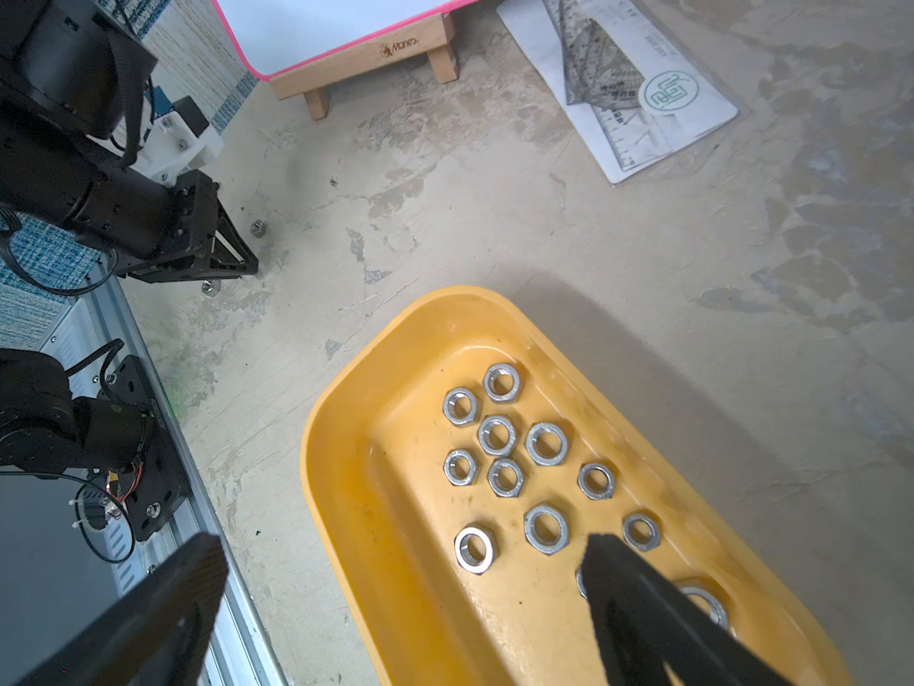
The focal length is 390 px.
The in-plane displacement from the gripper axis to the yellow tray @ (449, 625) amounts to 1.1 inches to the right and 6.4 inches down.
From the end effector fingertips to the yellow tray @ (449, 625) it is 7.1 inches.
